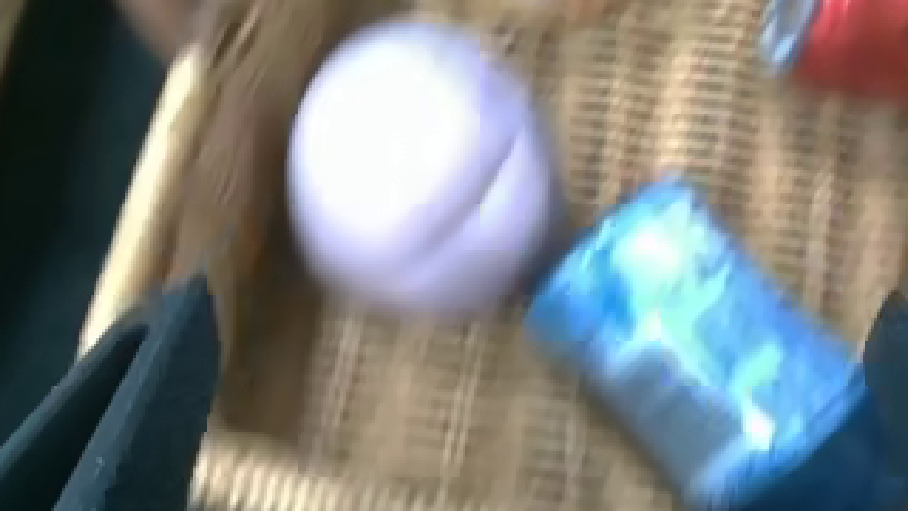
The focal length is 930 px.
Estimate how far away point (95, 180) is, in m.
0.255
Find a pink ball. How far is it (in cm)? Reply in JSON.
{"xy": [427, 194], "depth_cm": 19.9}
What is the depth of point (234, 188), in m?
0.209
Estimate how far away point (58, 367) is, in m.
0.242
